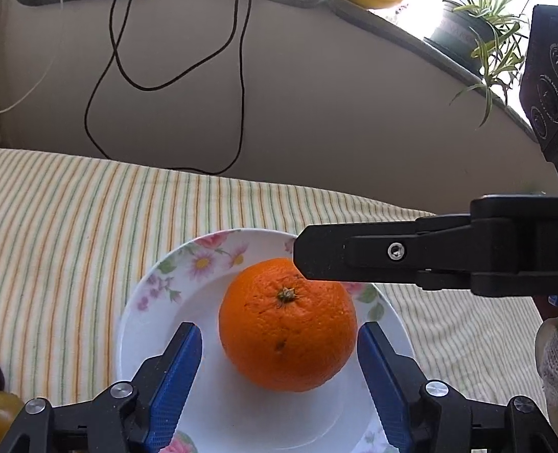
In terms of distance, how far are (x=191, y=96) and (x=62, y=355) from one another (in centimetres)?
37.2

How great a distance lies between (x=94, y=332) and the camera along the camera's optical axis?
0.154 meters

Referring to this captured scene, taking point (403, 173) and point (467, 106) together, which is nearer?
point (467, 106)

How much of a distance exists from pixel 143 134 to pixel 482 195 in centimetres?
71.7

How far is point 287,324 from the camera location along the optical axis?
5.35 inches

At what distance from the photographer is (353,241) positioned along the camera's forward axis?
0.092 metres

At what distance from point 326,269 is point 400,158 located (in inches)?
19.73

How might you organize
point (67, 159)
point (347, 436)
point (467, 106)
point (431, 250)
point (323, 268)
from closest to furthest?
point (431, 250)
point (323, 268)
point (347, 436)
point (67, 159)
point (467, 106)

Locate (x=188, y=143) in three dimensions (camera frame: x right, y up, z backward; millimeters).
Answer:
(-140, 131, -459)

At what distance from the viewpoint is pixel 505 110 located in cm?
46.0

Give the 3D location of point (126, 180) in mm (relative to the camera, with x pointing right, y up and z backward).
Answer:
(-130, 41, -242)

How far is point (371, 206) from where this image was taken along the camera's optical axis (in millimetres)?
339

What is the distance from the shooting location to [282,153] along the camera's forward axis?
504 mm

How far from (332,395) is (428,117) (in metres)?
0.478

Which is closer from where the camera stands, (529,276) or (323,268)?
(529,276)

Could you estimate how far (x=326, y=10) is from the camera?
1.109 feet

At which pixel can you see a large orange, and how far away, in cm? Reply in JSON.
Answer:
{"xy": [287, 324], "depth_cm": 13.6}

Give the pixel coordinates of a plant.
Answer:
(482, 35)

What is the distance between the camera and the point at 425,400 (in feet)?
0.217
